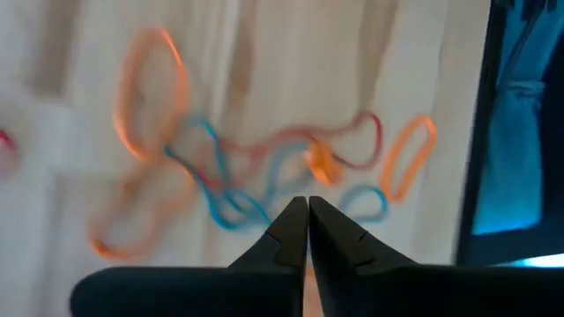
The spot at <433, 151> appears at a camera distance of 9.7 inches.
The camera's distance to the spot at <123, 210> comes out to 6.8 inches.
Straight-line distance, the spot at <168, 16> to the spot at <61, 33>: 2.3 inches.
